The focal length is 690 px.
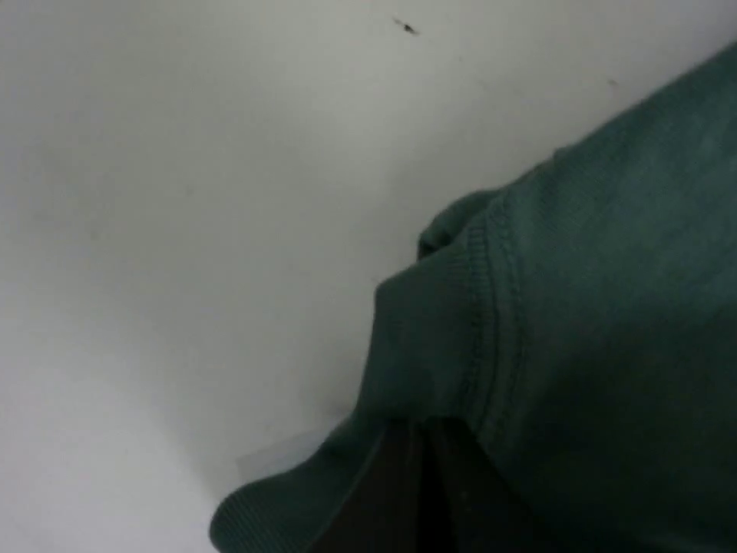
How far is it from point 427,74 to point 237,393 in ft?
0.288

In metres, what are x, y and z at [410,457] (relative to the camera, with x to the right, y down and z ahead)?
(0.006, 0.026, 0.098)

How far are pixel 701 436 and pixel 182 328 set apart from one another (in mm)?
120

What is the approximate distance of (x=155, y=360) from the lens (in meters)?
0.177

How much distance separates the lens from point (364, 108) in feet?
0.558

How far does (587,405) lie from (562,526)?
24mm

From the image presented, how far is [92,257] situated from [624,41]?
0.143 meters

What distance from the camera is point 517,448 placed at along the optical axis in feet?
0.433

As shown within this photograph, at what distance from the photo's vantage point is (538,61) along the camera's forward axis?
152 millimetres

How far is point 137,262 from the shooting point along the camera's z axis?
185 mm

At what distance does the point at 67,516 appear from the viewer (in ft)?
0.583

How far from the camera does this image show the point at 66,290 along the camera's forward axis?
193mm

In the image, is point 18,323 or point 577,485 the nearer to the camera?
point 577,485

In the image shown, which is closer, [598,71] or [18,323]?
[598,71]

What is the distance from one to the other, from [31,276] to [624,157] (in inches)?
6.28

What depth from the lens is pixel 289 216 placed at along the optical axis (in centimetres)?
17.2

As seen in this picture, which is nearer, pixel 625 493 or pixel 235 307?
pixel 625 493

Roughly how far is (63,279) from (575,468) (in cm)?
14.2

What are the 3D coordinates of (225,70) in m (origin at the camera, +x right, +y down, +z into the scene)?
(-0.038, -0.054, 0.187)

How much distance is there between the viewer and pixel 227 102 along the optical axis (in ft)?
0.606

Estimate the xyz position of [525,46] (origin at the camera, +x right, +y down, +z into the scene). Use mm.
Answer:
(35, -51, 154)
